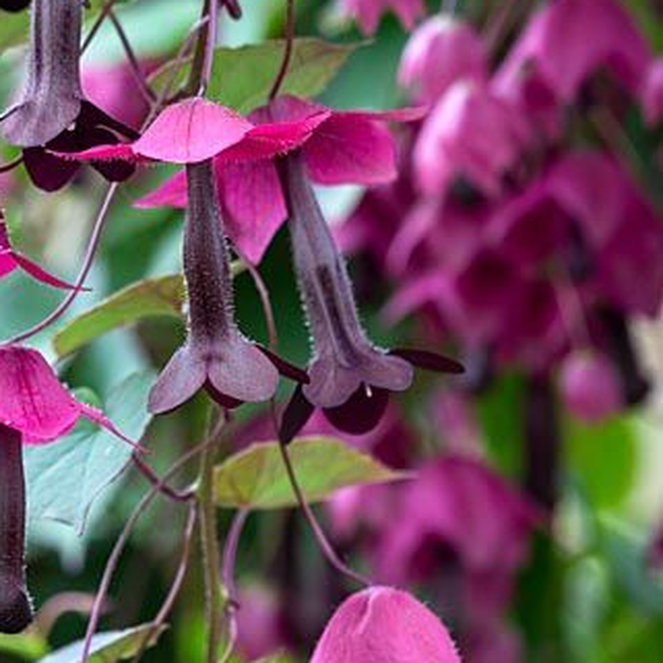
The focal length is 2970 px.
The pink flared calyx lobe seen at 317,153 sits 55 centimeters from the camera.
The actual distance between pixel 327,304 and the pink flared calyx lobe seen at 317,153 is close to 4 centimeters.
In this image, the depth of pixel 327,304 is roughly 52 centimeters.
Along the camera's viewing axis, pixel 93,467 is 56 centimeters out.
The camera sees pixel 1,544 at a depth of 52 centimeters.
Judging by eye, pixel 356,131 is 54 centimeters from the camera.
Measured in 3D, the distance from pixel 93,467 to pixel 356,131 is 8 centimeters.
